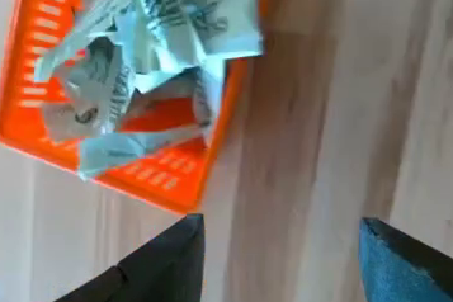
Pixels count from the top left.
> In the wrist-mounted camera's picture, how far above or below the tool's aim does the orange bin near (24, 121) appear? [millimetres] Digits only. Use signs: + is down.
-6
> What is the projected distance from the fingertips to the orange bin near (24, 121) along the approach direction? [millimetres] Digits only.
110
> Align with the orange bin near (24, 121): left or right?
left
